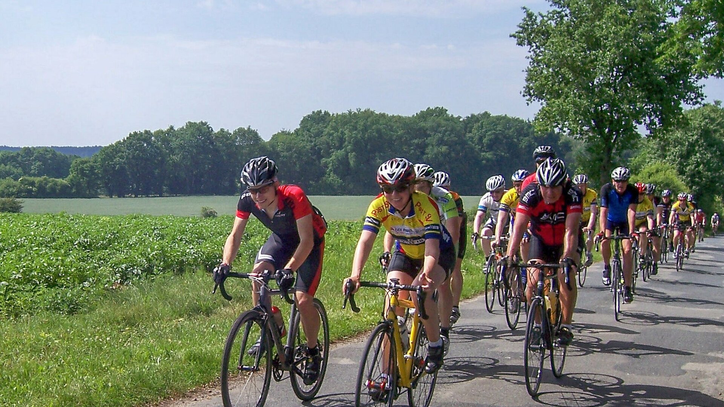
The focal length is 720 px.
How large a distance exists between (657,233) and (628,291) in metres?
5.22

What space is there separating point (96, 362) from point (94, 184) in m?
60.0

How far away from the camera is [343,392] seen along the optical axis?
19.7 feet

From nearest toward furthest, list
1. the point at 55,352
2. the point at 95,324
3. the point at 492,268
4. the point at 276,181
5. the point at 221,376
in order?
the point at 221,376 → the point at 276,181 → the point at 55,352 → the point at 95,324 → the point at 492,268

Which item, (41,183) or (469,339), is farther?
(41,183)

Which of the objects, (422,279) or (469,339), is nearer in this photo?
(422,279)

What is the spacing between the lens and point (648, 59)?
1423 inches

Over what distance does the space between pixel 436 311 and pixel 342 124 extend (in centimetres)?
5940

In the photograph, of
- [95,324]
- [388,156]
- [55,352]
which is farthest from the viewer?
[388,156]

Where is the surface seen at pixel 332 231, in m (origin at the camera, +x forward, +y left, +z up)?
(25.80, 1.08, -0.99)

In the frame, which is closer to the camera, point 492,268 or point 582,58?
point 492,268

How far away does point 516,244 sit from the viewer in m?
6.68

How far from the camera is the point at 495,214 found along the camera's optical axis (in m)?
11.4

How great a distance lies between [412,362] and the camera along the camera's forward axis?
16.9 feet

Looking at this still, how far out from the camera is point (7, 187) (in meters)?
58.2

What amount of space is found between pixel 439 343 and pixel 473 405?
27.2 inches

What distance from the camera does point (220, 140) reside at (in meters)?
56.8

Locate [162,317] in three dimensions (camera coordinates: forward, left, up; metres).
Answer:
(9.86, 2.73, -1.56)

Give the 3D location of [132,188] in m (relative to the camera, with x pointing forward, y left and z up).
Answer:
(63.03, 20.12, 1.27)

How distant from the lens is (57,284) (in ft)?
40.0

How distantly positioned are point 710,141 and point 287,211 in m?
61.1

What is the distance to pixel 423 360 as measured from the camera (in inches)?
211

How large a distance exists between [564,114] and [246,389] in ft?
116
